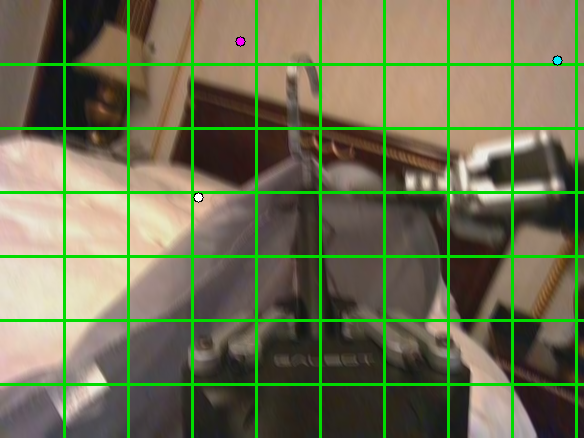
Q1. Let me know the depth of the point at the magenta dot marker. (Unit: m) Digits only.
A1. 2.17

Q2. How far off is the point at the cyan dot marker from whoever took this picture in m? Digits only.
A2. 1.49

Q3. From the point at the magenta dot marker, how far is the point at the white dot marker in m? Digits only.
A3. 1.09

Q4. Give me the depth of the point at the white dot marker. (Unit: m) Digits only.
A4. 1.72

